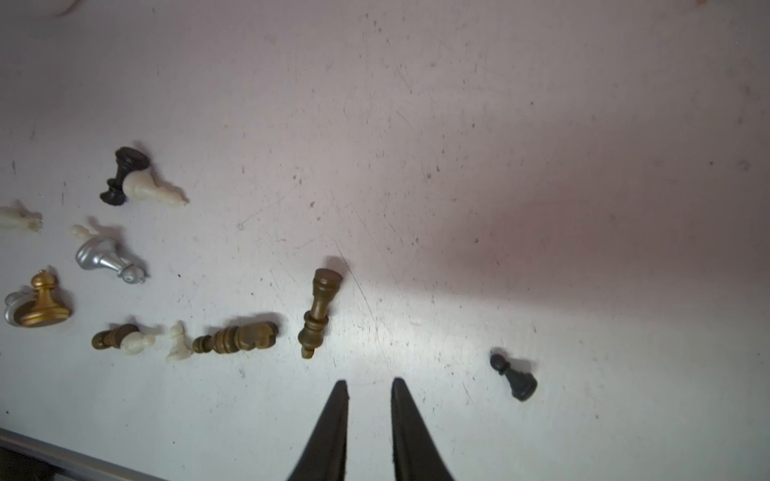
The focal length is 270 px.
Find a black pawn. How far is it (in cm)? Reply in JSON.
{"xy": [522, 381], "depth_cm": 15.3}
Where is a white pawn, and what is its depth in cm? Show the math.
Position in the image: (180, 353)
Opposite edges: (169, 330), (180, 360)
Size in pixels = √((180 - 169)² + (360 - 330)²) = 32 px
Real size ≈ 2.2 cm
Distance = focal length × real size / size in pixels = 270 × 2.2 / 32 = 18.6 cm
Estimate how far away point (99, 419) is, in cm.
23.3
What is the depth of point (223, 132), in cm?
18.5
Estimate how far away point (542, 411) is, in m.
0.160
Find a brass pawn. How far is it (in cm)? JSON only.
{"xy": [252, 336], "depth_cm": 17.9}
